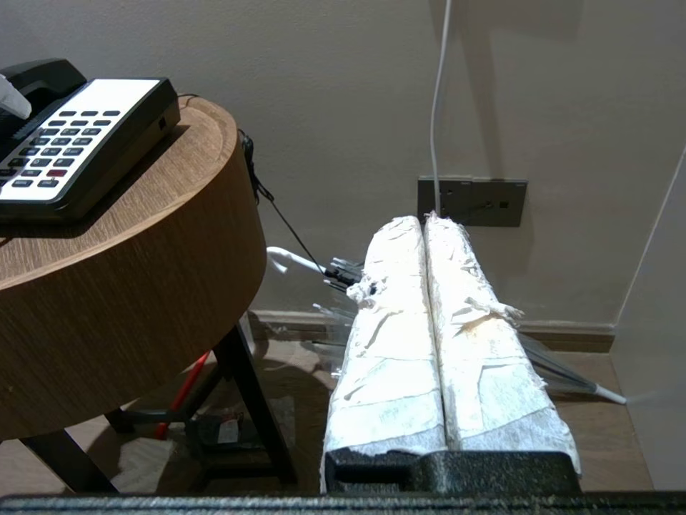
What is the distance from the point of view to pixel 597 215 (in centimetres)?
75.1

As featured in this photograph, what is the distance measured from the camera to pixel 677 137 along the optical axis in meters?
0.654

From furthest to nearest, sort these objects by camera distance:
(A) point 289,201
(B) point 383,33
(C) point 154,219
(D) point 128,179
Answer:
(A) point 289,201 → (B) point 383,33 → (D) point 128,179 → (C) point 154,219

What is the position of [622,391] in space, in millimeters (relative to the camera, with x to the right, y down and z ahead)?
(529, 254, 840)

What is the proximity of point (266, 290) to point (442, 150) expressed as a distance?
0.483 meters

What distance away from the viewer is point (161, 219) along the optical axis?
37.7 cm

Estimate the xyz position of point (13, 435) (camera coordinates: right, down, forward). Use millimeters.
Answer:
(-269, 146, 407)

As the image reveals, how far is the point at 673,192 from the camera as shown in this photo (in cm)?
68.9

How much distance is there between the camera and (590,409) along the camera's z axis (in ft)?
2.680

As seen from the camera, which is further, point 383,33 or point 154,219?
point 383,33

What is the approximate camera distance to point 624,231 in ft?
2.503

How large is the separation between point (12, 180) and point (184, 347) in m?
0.190

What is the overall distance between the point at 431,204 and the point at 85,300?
1.850ft

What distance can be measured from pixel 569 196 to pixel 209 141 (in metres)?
0.563

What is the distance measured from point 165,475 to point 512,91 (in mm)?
858

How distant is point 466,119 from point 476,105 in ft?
0.083

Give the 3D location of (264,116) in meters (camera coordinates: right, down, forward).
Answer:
(-0.118, -0.216, 0.729)

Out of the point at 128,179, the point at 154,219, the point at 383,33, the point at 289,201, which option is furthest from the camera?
the point at 289,201

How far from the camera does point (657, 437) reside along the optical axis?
695 mm

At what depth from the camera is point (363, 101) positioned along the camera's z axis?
2.266 feet

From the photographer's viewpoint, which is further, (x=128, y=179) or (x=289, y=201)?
(x=289, y=201)

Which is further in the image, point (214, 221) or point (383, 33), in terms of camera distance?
point (383, 33)

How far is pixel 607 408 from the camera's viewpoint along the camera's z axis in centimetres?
81.4
